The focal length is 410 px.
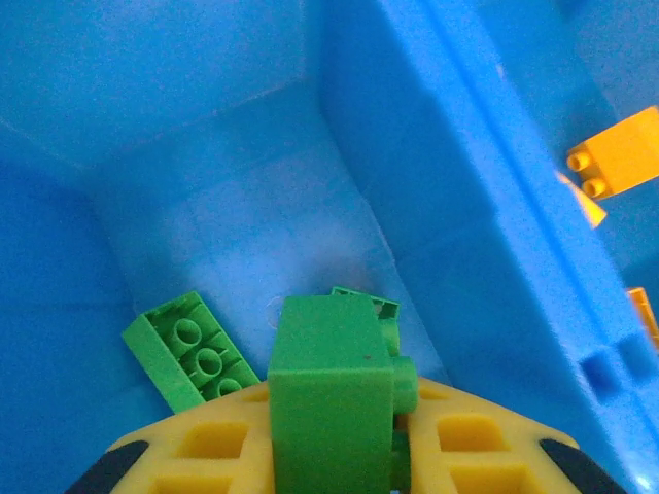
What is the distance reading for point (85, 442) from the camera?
12.6cm

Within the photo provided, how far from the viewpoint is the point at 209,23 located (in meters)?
0.152

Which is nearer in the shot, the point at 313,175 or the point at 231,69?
the point at 231,69

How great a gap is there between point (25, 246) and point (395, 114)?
0.134 m

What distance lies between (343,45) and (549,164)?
8.5 cm

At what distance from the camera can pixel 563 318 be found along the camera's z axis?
9.7cm

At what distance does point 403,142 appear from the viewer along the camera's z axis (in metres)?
0.134

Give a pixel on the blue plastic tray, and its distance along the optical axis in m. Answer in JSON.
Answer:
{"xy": [443, 185], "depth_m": 0.120}

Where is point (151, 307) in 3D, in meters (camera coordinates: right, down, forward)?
(-0.089, 0.029, 0.197)

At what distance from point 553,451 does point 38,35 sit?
0.173 metres

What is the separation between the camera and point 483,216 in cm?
10.5

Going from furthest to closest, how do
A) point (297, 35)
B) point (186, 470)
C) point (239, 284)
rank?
1. point (239, 284)
2. point (297, 35)
3. point (186, 470)

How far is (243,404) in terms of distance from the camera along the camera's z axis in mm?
76

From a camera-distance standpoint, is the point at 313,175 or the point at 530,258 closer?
the point at 530,258

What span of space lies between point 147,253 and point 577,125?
240mm

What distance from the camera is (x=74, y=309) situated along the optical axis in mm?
150

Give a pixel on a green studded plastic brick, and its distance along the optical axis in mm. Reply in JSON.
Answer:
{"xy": [330, 382], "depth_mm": 63}

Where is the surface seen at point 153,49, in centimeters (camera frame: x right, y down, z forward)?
(-6.9, -7.5, 15.2)

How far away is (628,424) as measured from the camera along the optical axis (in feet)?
0.311
